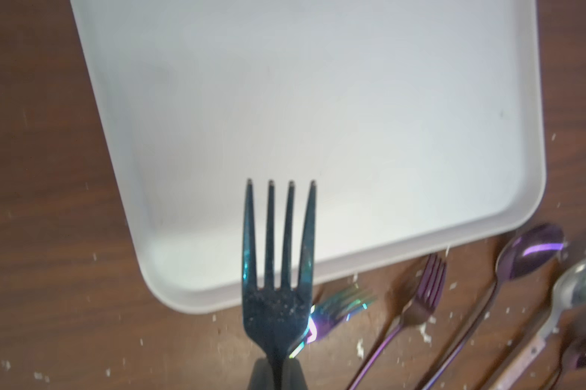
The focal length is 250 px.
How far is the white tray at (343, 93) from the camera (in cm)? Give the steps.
Real size ≈ 34.3 cm
Edges: (107, 146), (542, 122)
Size in the image = sqrt((542 - 107)^2 + (146 - 122)^2) = 436 px
Depth = focal length * real size / size in the image = 250 * 34.3 / 436 = 19.7 cm
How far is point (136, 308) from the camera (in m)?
0.177
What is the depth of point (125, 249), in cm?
17.3
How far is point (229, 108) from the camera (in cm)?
17.9
